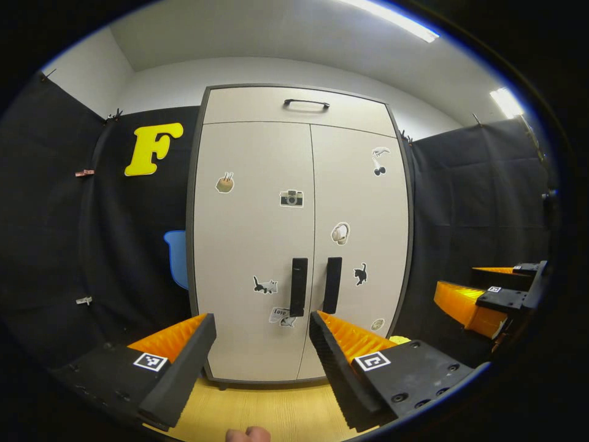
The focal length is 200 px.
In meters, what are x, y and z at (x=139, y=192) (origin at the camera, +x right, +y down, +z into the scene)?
(-0.663, -0.148, 0.661)

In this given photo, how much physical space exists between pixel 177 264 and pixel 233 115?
0.691 metres

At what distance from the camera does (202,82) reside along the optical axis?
797 millimetres

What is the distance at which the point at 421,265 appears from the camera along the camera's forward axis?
2.858ft

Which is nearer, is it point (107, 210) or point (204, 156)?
point (204, 156)

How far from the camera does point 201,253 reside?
1.229 ft

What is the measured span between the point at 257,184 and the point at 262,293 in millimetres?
262

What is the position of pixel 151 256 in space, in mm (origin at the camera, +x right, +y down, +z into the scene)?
(-608, 176, 683)

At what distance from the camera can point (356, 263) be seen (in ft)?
1.420

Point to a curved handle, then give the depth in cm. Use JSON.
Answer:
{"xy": [307, 102], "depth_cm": 43.0}

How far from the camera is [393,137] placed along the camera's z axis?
0.467 meters

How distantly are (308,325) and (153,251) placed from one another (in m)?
0.709

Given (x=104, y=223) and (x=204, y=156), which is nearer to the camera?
(x=204, y=156)

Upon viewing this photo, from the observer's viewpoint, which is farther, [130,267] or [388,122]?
[130,267]

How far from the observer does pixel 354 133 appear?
44.5 centimetres

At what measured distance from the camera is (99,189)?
549mm

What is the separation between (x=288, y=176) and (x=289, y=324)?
1.249 feet

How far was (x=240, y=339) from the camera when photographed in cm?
38.8

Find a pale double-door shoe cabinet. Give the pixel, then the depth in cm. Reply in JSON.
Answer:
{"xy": [251, 245], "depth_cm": 39.6}
